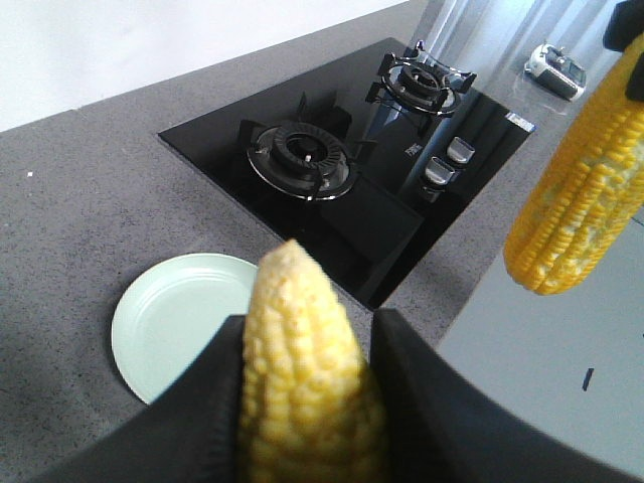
(1) Planning a pinch grasp on the burner at column 298, row 158: how wide is it?
[1] 6.4 inches
[2] 3.7 inches
Solution: [1] 6.4 inches
(2) farther from camera: the burner at column 298, row 158 or the cob at column 312, row 418?
[1] the burner
[2] the cob
Solution: [1] the burner
(3) Guess how far the plate is from the lens.
[1] 21.1 inches
[2] 31.0 inches
Solution: [1] 21.1 inches
